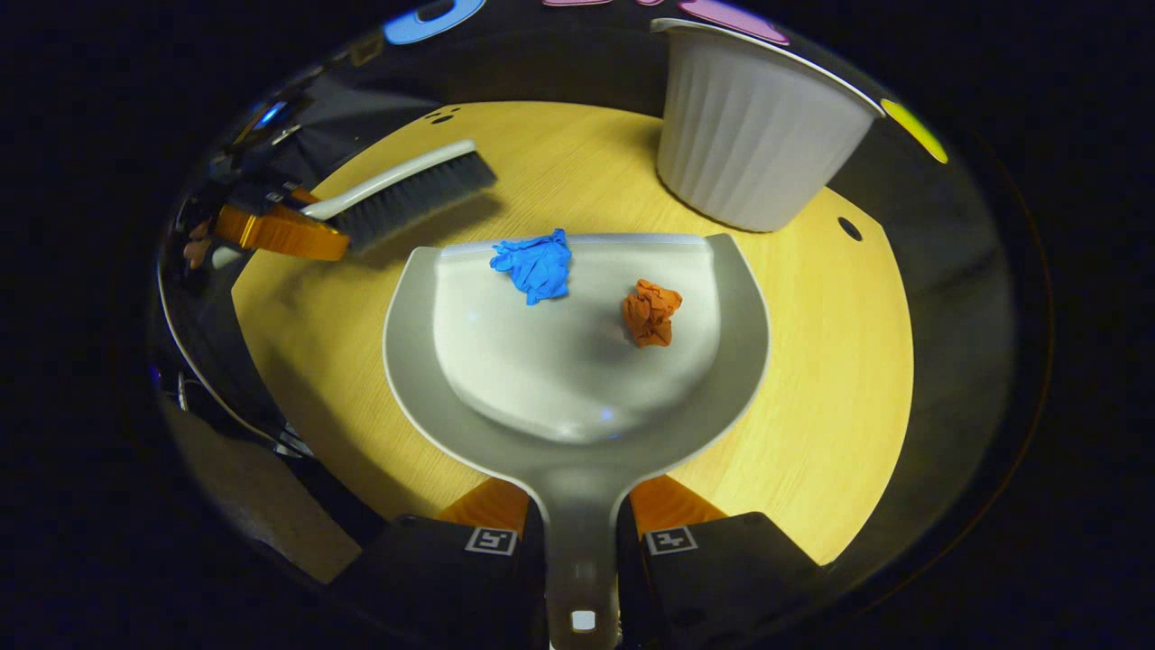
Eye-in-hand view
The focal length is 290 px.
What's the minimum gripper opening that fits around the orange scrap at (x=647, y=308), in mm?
28 millimeters

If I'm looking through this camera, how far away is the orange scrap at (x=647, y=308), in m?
0.157 meters

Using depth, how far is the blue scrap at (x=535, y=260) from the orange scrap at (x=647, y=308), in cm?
6.9 centimeters

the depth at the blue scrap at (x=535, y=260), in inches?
6.1 inches

